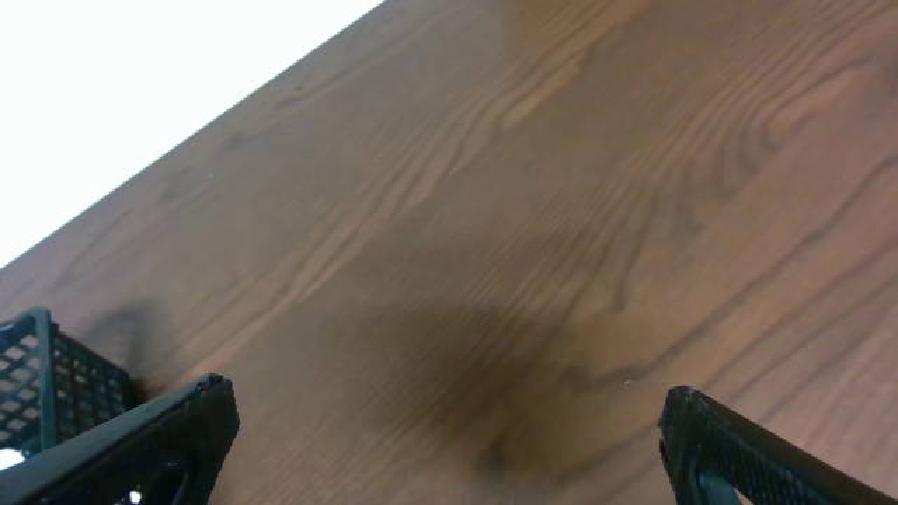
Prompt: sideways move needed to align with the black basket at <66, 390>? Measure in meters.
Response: 0.235 m to the left.

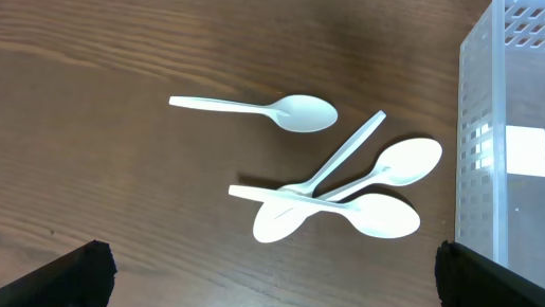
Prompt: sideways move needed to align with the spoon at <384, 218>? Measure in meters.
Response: 0.102 m to the right.

